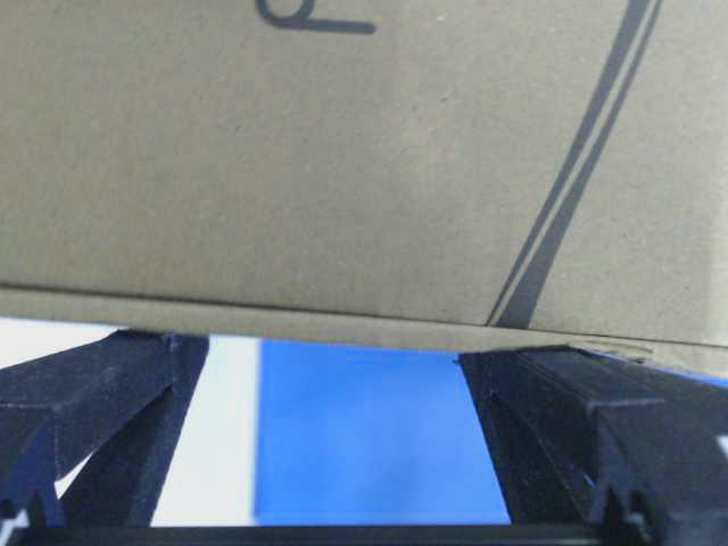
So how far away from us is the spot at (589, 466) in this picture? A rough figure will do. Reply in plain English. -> The estimated depth of the spot at (589, 466) from the camera is 9 cm.
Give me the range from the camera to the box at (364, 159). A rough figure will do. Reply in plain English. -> From the lens, the box at (364, 159) is about 12 cm away.
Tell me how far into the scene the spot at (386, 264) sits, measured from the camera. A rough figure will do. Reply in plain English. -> Along the camera's viewing axis, the spot at (386, 264) is 12 cm out.
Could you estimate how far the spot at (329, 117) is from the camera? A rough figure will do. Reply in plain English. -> From the viewpoint of this photo, the spot at (329, 117) is 12 cm away.
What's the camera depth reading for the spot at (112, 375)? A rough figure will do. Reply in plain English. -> Along the camera's viewing axis, the spot at (112, 375) is 10 cm out.
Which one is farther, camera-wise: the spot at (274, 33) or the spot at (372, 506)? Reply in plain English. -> From the camera's viewpoint, the farther of the spot at (274, 33) and the spot at (372, 506) is the spot at (372, 506).
